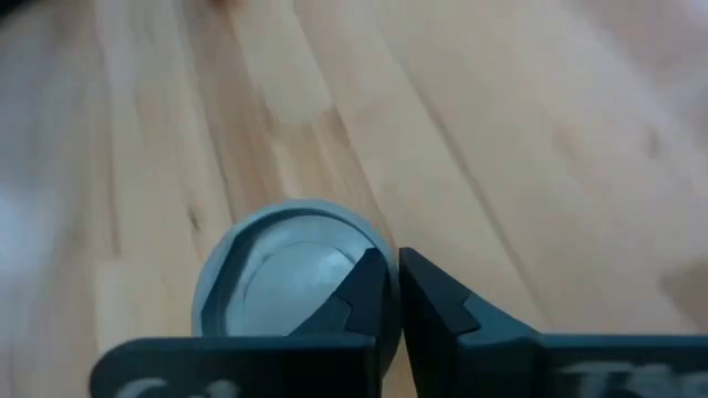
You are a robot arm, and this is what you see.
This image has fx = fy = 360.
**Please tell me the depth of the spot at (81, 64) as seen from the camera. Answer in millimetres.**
289 millimetres

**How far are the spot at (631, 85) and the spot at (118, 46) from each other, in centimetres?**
35 centimetres

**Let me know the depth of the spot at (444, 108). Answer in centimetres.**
19 centimetres

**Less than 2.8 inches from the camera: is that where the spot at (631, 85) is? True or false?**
false

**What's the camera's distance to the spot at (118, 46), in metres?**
0.28 metres

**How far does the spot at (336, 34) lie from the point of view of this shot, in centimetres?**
22 centimetres

